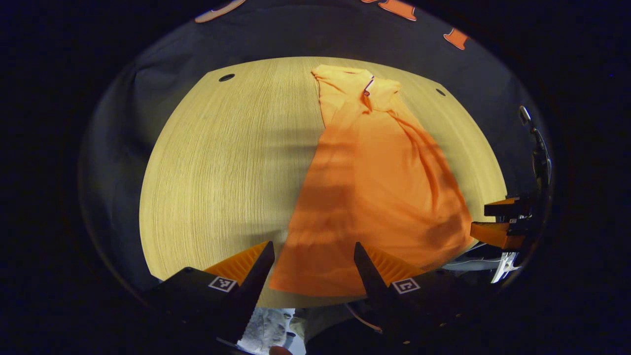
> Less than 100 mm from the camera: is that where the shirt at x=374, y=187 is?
nope
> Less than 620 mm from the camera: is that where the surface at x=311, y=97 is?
yep
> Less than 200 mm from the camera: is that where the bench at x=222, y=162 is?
nope
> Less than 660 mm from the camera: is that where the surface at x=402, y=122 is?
yep
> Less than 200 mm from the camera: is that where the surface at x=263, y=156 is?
nope
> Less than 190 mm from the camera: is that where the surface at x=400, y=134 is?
nope
